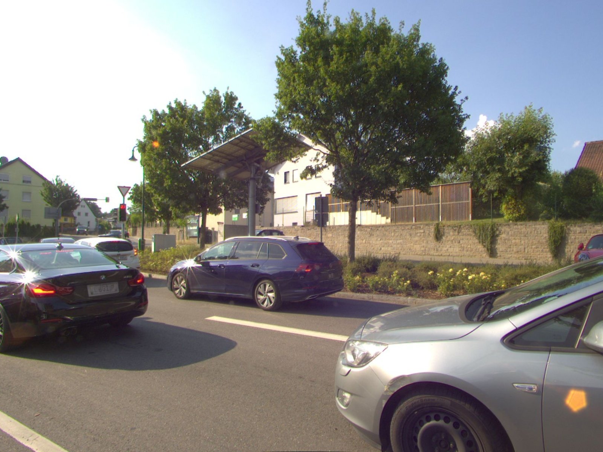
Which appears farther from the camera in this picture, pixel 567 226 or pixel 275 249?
pixel 567 226

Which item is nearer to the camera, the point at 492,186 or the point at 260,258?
the point at 260,258

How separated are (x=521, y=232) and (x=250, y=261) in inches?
693

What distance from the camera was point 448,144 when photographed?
30.4 ft

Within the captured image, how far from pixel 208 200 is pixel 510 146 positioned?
17.7m

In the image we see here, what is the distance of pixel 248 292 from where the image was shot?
25.3ft

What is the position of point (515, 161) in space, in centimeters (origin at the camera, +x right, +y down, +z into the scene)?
(1095, -317, 1887)

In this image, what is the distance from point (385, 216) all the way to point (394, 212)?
1.61 meters

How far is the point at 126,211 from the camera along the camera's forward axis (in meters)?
24.7

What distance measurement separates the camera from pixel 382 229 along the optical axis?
87.5 ft

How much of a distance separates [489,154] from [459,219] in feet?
19.3

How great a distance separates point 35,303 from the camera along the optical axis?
15.2ft

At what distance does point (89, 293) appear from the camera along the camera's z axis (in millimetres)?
5025

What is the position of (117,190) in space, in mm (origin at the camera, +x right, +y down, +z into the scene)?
(-12205, -2294, 24768)

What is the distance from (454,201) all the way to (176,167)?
17.9 meters

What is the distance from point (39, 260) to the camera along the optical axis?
5402 mm

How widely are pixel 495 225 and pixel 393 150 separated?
13.5m

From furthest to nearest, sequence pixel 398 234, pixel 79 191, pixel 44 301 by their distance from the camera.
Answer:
pixel 79 191, pixel 398 234, pixel 44 301

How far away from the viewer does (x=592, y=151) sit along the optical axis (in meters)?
35.9

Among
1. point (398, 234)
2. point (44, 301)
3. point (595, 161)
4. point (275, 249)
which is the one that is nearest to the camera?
point (44, 301)

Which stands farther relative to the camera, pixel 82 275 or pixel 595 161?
pixel 595 161

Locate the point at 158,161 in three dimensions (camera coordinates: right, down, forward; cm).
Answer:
(-666, -291, 1740)

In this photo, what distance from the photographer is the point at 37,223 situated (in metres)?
51.4
